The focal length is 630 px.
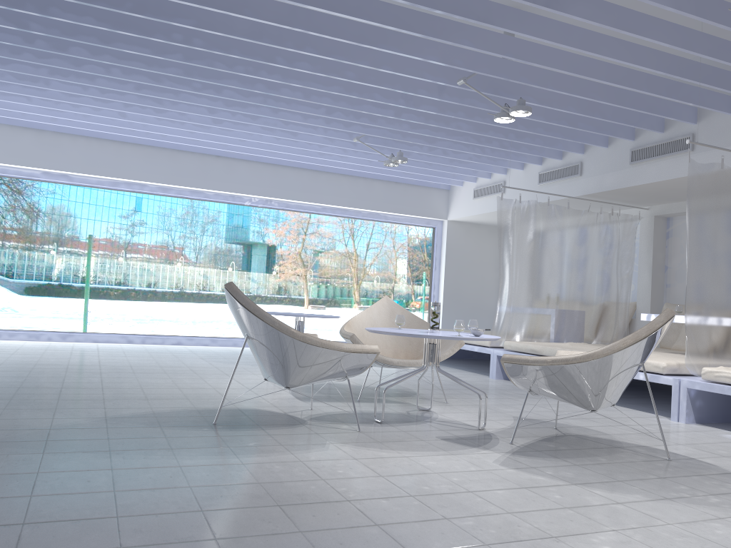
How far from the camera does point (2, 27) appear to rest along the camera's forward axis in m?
4.71

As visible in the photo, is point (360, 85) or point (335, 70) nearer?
point (335, 70)

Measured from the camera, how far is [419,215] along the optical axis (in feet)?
30.5

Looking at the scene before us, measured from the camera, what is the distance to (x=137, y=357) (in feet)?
20.9

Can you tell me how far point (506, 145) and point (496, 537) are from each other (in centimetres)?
557

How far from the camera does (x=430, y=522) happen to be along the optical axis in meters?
2.03

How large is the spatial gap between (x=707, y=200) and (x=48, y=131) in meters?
6.84

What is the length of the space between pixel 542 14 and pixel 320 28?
77.3 inches

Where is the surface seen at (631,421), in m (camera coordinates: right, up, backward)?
(1.80, -1.00, -4.30)

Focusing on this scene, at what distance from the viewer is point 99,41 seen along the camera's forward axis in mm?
4646

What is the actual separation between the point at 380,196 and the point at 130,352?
405 centimetres

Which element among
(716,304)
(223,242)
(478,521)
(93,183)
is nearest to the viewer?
(478,521)

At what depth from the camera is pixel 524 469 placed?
279 cm

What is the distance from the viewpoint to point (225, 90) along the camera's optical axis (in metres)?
5.71

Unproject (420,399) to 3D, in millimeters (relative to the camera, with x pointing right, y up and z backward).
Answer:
(411, -931, -4703)

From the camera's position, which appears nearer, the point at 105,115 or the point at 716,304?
the point at 716,304

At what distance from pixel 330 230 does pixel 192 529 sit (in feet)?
29.2

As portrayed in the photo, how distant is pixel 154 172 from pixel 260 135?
154cm

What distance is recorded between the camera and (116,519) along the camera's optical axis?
74.3 inches

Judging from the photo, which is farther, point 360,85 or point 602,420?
point 360,85

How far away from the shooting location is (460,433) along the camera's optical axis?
3510mm

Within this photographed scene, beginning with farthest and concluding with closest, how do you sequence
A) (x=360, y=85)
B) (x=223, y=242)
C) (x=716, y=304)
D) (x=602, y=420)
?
1. (x=223, y=242)
2. (x=360, y=85)
3. (x=716, y=304)
4. (x=602, y=420)

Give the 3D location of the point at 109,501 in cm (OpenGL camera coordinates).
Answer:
(-82, -73, -203)
